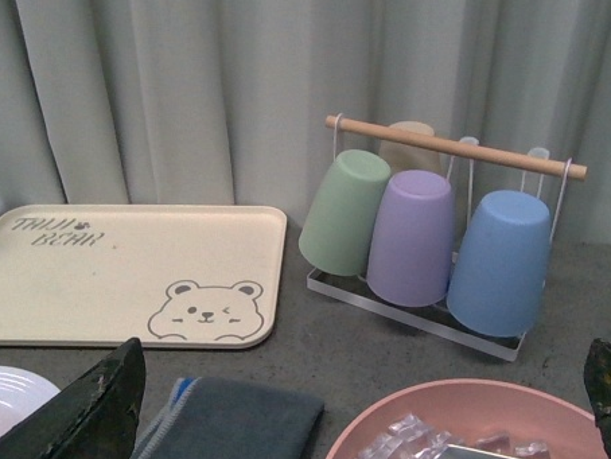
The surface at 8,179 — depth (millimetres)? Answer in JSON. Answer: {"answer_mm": 727}
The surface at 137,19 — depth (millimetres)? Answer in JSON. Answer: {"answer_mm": 577}
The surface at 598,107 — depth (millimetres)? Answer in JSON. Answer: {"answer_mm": 647}
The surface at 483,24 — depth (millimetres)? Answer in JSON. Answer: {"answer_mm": 603}
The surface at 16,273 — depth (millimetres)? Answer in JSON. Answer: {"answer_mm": 621}
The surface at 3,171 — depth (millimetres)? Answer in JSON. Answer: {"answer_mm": 720}
